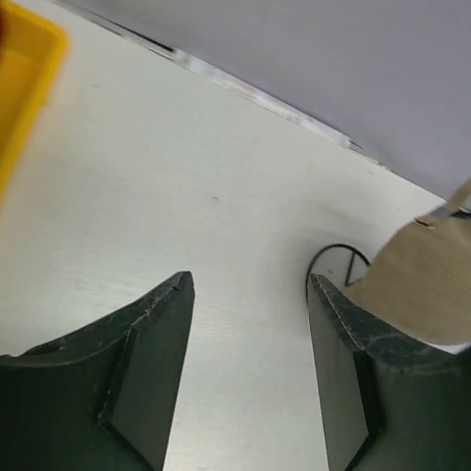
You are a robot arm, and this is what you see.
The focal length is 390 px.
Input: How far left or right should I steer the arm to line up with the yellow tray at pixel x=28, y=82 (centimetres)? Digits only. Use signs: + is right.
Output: -24.6
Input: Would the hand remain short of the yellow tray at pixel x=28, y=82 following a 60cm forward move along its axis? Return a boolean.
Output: false
